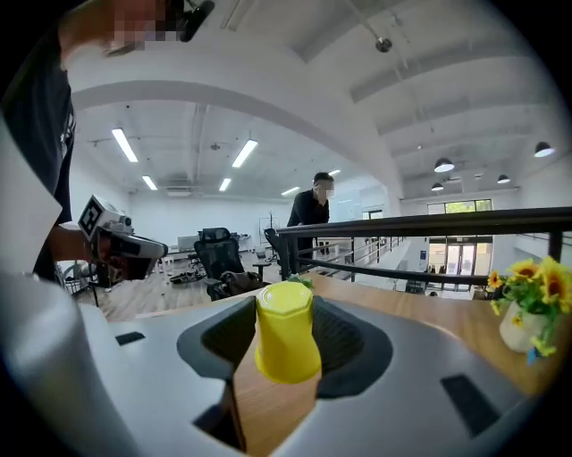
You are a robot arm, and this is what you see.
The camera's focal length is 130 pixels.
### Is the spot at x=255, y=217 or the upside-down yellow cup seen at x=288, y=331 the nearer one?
upside-down yellow cup seen at x=288, y=331

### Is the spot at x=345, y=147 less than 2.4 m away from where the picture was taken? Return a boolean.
True

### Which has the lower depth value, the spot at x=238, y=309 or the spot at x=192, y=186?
spot at x=238, y=309

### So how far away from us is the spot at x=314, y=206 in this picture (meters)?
1.34

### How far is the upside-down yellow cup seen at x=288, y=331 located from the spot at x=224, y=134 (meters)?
4.07

